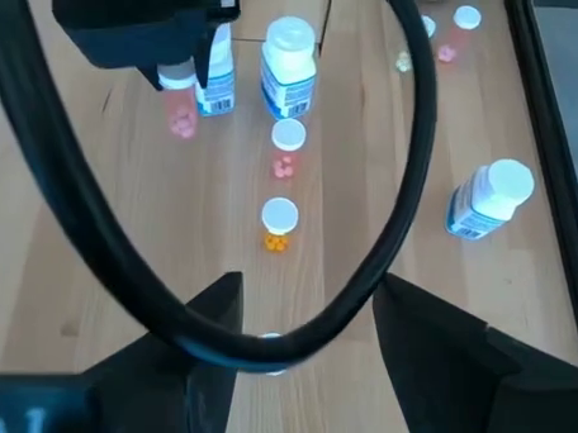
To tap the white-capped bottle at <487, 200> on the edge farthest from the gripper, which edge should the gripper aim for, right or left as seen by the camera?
right
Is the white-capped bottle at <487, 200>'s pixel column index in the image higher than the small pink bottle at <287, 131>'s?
yes
